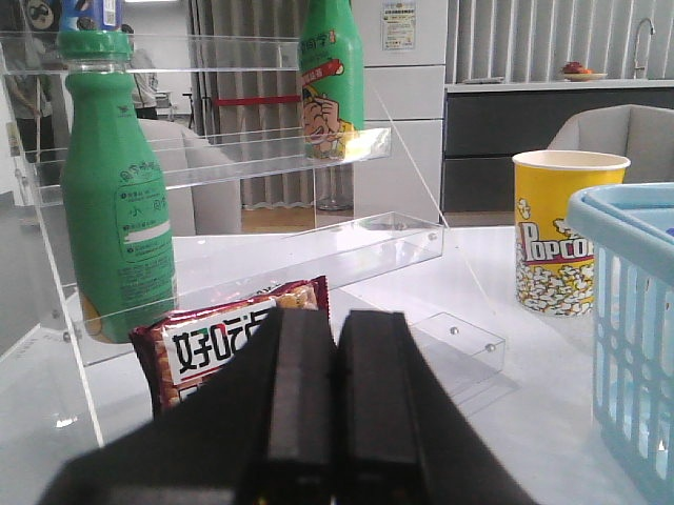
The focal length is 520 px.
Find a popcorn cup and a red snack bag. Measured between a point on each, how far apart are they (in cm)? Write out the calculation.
Popcorn cup: pixel (563, 247), depth ≈ 56.5 cm
Red snack bag: pixel (226, 341), depth ≈ 34.2 cm
Gap in the image plane ≈ 32.4 cm
Depth gap = 56.5 − 34.2 = 22.3 cm
Distance = √(gap in the image plane² + depth gap²) = √(32.4² + 22.3²) = 39.3 cm
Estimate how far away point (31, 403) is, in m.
0.466
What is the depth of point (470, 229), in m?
0.908
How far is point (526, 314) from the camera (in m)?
0.608
